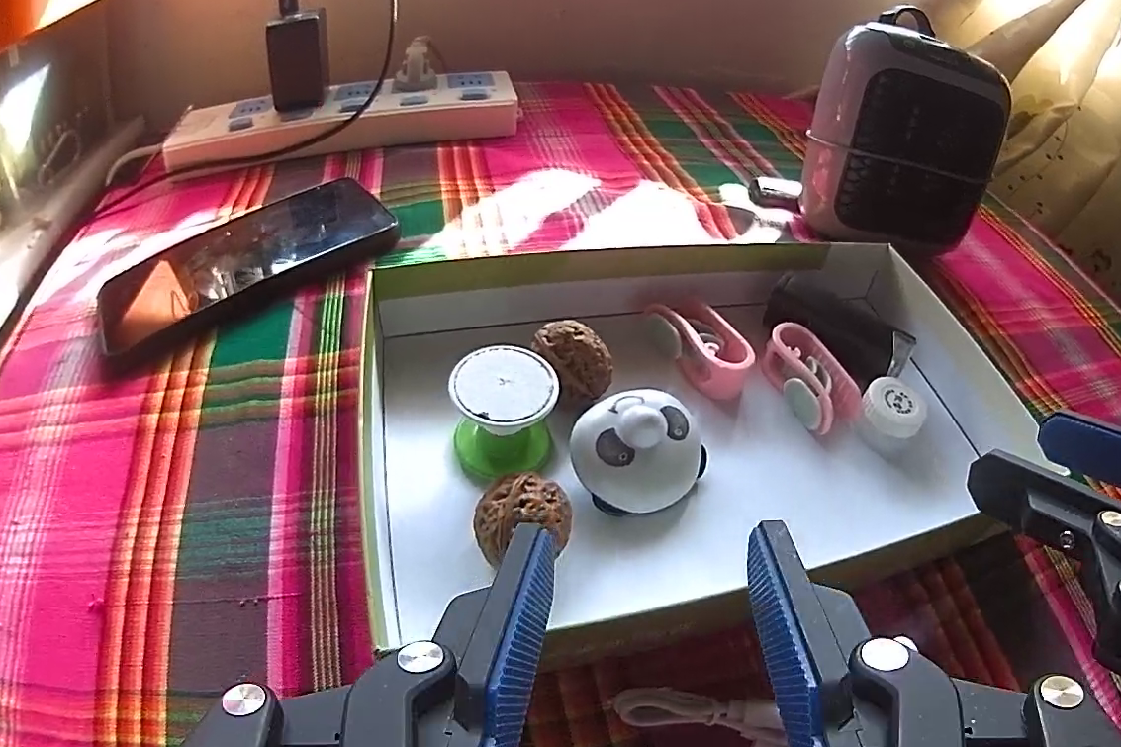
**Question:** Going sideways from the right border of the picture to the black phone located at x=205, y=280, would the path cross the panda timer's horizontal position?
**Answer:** yes

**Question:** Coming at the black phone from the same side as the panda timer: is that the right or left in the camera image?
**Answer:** right

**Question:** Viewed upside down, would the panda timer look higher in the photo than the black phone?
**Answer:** yes

